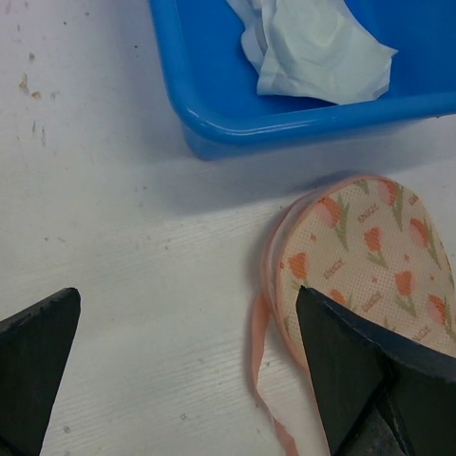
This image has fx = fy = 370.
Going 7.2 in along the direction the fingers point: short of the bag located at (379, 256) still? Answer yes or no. No.
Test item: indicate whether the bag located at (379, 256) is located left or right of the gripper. Pretty sure it's right.
